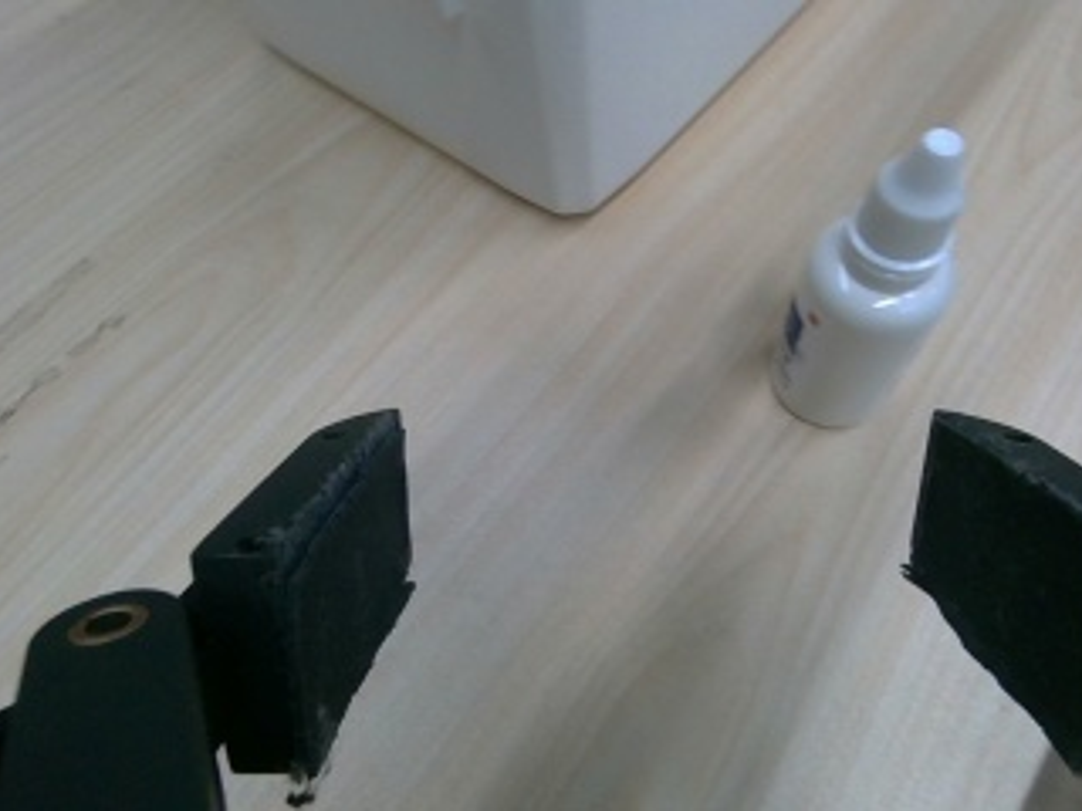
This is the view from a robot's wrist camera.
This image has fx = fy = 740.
Is the width of the small white dropper bottle at (867,305) above 56 mm? Reply YES or NO.
NO
Depth check: which is nearer the camera, the white plastic bin at (559,103) or the small white dropper bottle at (867,305)? Answer in a sentence.
Weighing the white plastic bin at (559,103) against the small white dropper bottle at (867,305) for camera distance, the nearer is the small white dropper bottle.
How far would I have to move to get from the white plastic bin at (559,103) to the small white dropper bottle at (867,305) in a straight line in millimetres? Answer in a sentence.
Measured in 3D, the distance from the white plastic bin at (559,103) to the small white dropper bottle at (867,305) is 88 mm.
